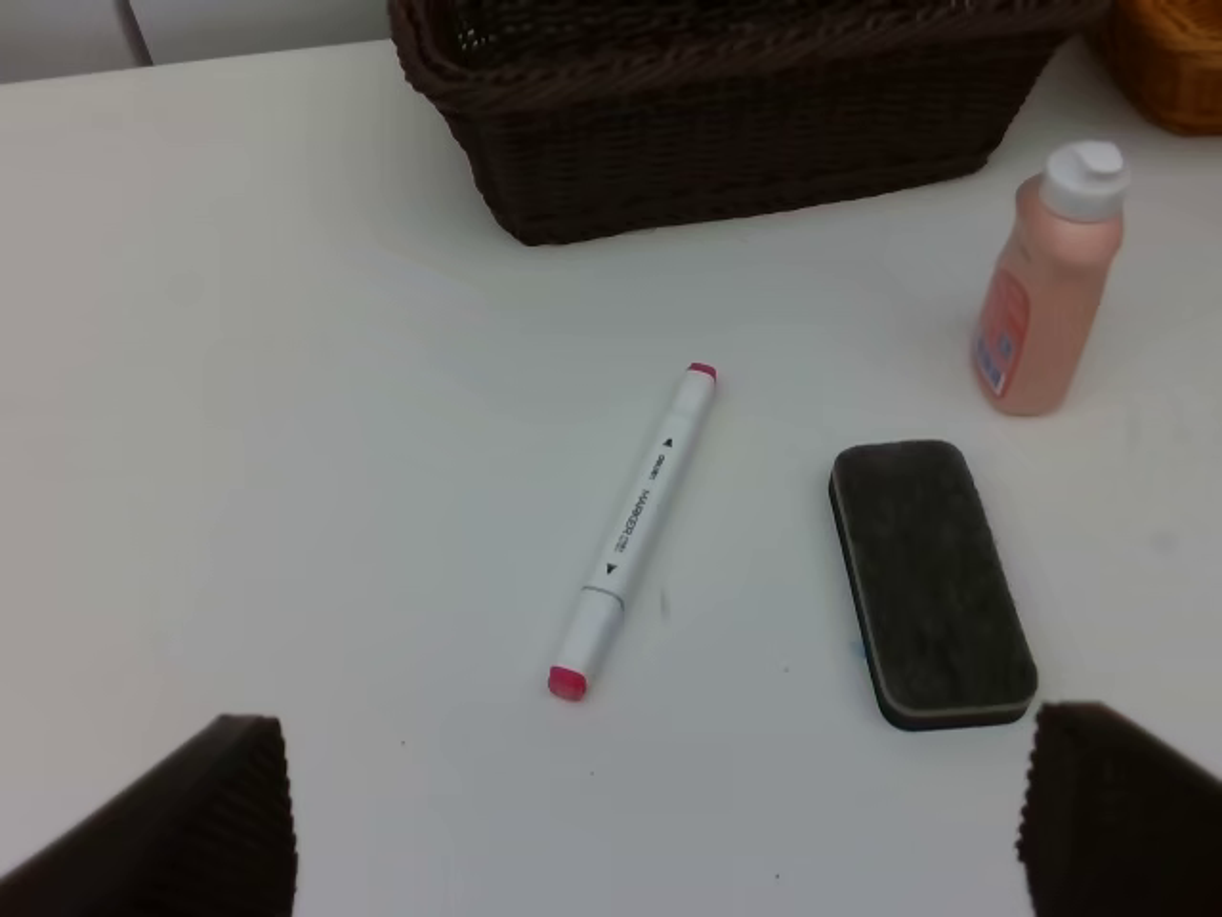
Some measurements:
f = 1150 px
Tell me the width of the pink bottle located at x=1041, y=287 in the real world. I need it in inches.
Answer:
~1.5 inches.
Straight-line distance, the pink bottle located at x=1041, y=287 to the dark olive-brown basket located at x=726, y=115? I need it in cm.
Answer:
~15.5 centimetres.
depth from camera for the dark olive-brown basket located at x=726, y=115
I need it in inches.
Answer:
~19.7 inches.
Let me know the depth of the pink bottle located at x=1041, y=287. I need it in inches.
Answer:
~17.0 inches.
